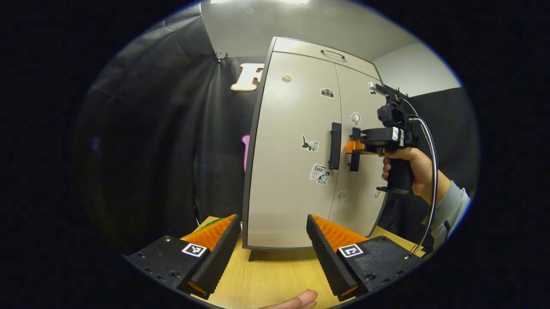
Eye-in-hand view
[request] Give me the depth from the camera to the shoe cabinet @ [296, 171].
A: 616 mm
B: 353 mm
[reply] B
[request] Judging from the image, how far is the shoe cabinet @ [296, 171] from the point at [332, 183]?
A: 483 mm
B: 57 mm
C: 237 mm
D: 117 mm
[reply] D
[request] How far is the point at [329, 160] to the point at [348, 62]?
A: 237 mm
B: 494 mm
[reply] B
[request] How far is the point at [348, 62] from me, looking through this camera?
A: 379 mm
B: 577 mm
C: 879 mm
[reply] A
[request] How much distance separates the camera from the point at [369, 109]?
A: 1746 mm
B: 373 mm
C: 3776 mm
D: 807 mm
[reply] B
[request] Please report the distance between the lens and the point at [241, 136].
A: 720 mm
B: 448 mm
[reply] A
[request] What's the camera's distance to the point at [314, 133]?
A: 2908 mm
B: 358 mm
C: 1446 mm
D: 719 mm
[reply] B
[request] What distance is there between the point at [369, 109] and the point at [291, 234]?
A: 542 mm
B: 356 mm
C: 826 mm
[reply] A
